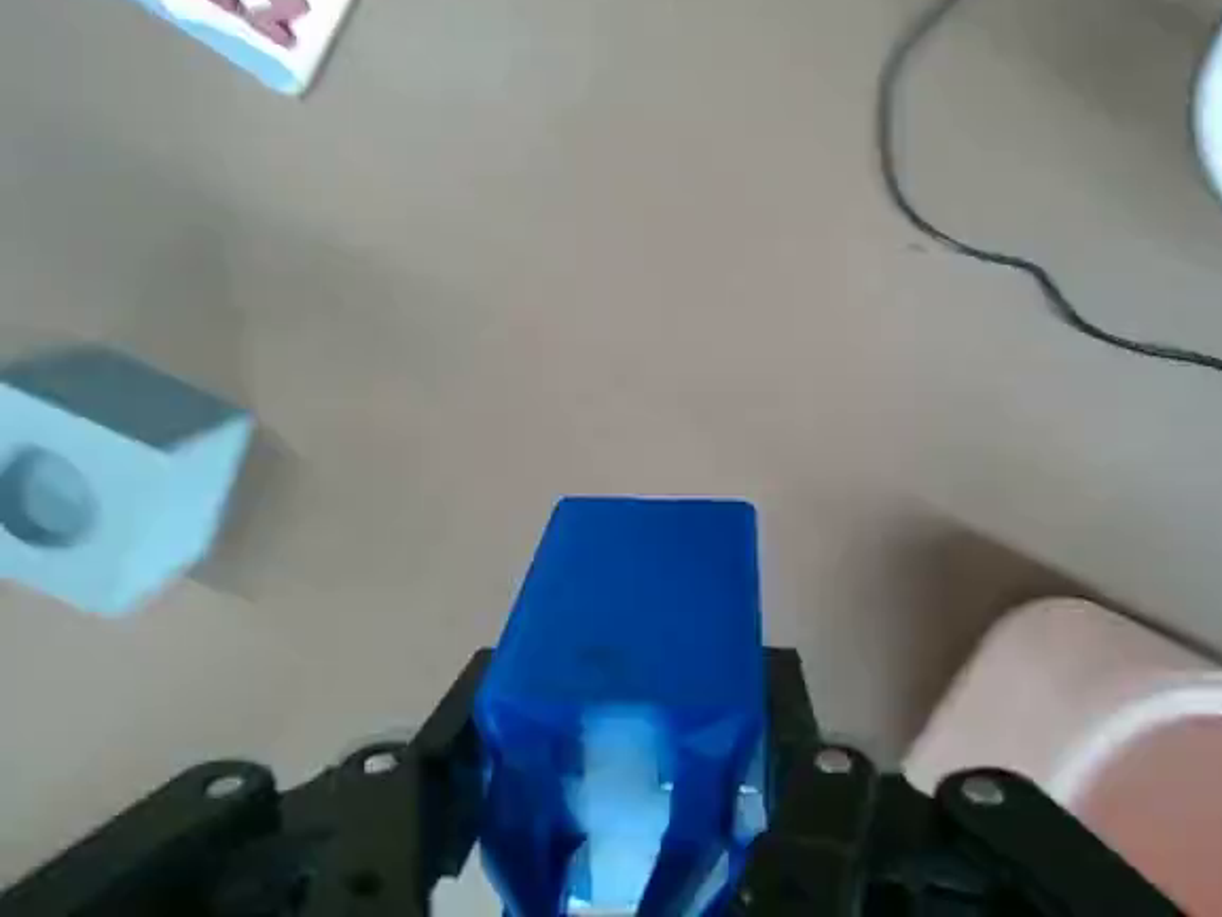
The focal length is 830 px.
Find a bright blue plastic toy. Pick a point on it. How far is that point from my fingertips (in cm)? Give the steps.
Where the fingertips would meet: pixel (637, 687), depth ≈ 15.6 cm
Bright blue plastic toy: pixel (619, 706), depth ≈ 12.2 cm
Forward = object depth - fingertip depth = 12.2 - 15.6 = -3.4 cm
Right of the fingertips ≈ -0.1 cm
Down from the fingertips ≈ -0.8 cm
Straight-line distance = √(forward² + right² + down²) = √((-3.4)² + (-0.1)² + (-0.8)²) = 3.5 cm
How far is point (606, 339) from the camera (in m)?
0.437
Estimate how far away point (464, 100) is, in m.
0.408
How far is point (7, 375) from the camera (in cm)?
37.0
